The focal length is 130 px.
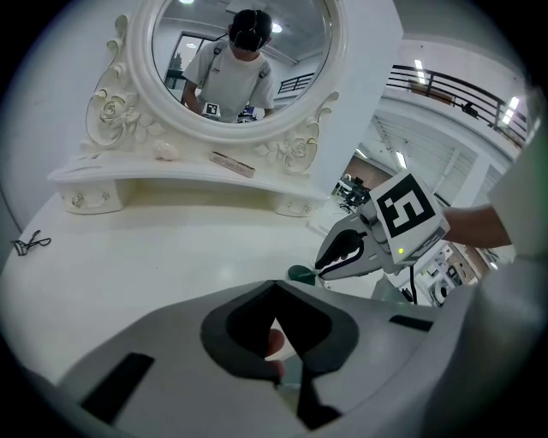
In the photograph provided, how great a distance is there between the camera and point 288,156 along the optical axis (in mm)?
386

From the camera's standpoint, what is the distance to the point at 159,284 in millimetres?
128

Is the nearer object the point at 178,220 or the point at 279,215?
the point at 178,220

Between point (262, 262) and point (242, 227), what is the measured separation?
96 mm

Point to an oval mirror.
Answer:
(240, 51)

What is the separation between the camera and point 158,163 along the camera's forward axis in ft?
0.632

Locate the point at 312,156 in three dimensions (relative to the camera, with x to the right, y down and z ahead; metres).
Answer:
(0.135, -0.218, 0.422)

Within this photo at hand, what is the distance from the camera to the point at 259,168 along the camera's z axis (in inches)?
14.88

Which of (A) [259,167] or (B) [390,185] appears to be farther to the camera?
(A) [259,167]

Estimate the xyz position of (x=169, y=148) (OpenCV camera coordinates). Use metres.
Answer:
(-0.210, -0.141, 0.198)

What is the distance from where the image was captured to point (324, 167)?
1.712ft

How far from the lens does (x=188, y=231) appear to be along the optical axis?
21.7cm

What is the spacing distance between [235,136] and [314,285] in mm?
374

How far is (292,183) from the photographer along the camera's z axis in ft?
1.244

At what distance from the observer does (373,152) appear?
3372mm

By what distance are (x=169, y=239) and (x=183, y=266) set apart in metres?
0.063

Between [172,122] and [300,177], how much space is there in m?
0.422
